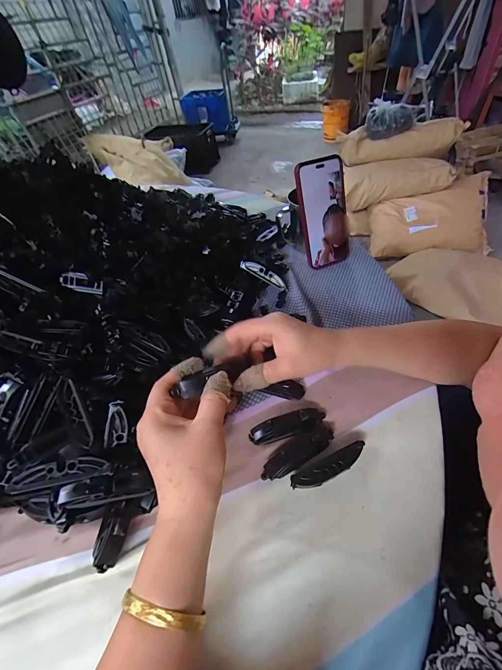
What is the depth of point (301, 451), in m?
0.305
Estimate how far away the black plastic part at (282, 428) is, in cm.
32.9
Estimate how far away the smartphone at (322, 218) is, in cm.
49.1
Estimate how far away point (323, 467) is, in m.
0.295
